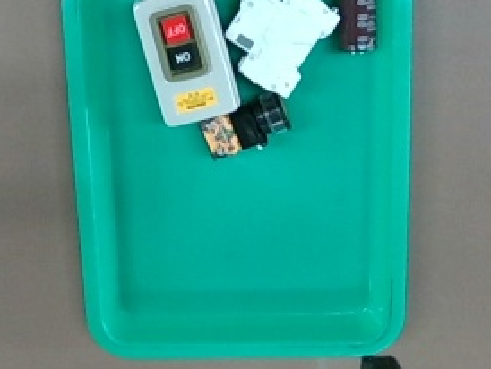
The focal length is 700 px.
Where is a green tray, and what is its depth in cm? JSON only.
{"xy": [258, 253], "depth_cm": 59.0}
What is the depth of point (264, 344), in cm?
58.4
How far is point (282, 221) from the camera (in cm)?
58.2
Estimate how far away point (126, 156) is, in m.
0.577
